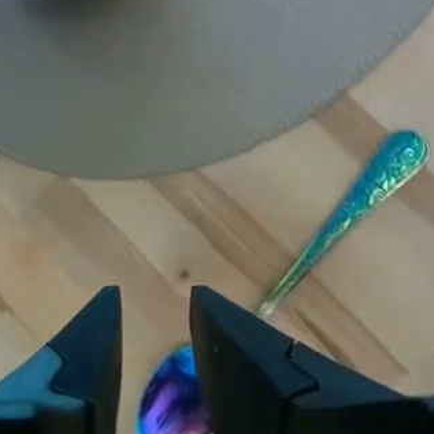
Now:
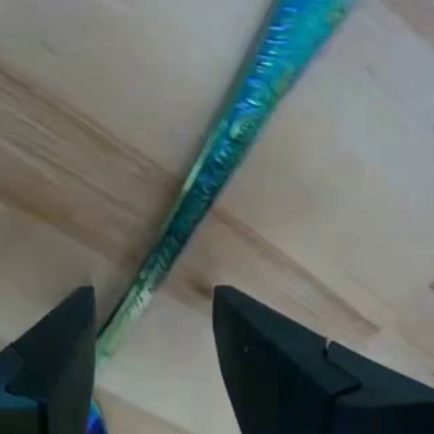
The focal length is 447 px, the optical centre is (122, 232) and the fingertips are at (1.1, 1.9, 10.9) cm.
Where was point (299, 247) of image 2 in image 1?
[357, 308]
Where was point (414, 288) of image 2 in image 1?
[428, 350]
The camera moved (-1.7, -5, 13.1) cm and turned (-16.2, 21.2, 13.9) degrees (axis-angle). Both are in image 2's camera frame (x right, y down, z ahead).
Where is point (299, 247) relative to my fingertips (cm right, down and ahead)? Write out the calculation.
Match in image 1: (357, 308)
Lens distortion: small
Without the rotation = (357, 308) rotated by (16.2, -21.2, -13.9) degrees = (170, 145)
Shift in x = 170 - 299 = -129 px
Pixels from centre = 170 - 122 = 48 px
Depth = (focal length × move right - pixels from centre × move ahead) / shift = (447 × (-1.7) - 48 × 13.1) / (-129) = (-759.9 - 628.8) / (-129) = -1388.7 / (-129) = 10.8 cm
Right of the camera = (x - centre x) × depth / focal length = (299 - 122) × 10.8 / 447 = 4.3 cm
Down from the camera = (y - centre y) × depth / focal length = (247 - 232) × 10.8 / 447 = 0.4 cm
Offset = (right, down, depth) - fingertips = (4.3, 0.4, 10.8) - (1.1, 1.9, 10.9) = (3.2, -1.5, -0.1) cm
Between the fingers? maybe
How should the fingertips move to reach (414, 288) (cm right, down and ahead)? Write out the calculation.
Match in image 1: (428, 350)
Lens distortion: small
Without the rotation = (428, 350) rotated by (16.2, -21.2, -13.9) degrees = (227, 167)
Shift in x = 227 - 414 = -187 px
Pixels from centre = 227 - 122 = 105 px
Depth = (focal length × move right - pixels from centre × move ahead) / shift = (447 × (-1.7) - 105 × 13.1) / (-187) = (-759.9 - 1375.5) / (-187) = -2135.4 / (-187) = 11.4 cm
Right of the camera = (x - centre x) × depth / focal length = (414 - 122) × 11.4 / 447 = 7.4 cm
Down from the camera = (y - centre y) × depth / focal length = (288 - 232) × 11.4 / 447 = 1.4 cm
Offset = (right, down, depth) - fingertips = (7.4, 1.4, 11.4) - (1.1, 1.9, 10.9) = (6.3, -0.5, 0.5) cm
Between the fingers? no
